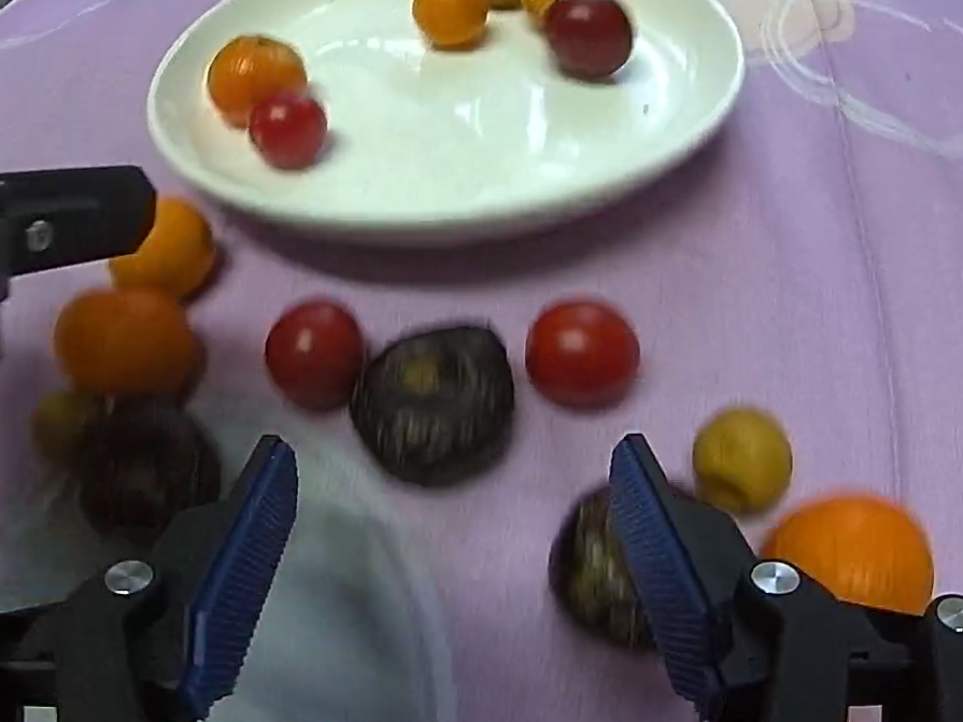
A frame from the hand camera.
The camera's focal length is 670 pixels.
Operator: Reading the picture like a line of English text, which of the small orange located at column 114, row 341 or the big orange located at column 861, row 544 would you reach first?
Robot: The small orange
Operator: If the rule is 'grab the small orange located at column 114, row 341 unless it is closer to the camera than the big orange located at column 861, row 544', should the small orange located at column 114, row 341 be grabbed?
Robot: Yes
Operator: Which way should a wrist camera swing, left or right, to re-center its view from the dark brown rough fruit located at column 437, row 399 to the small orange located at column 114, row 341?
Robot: Left
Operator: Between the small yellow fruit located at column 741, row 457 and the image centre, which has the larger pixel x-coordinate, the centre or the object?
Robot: The object
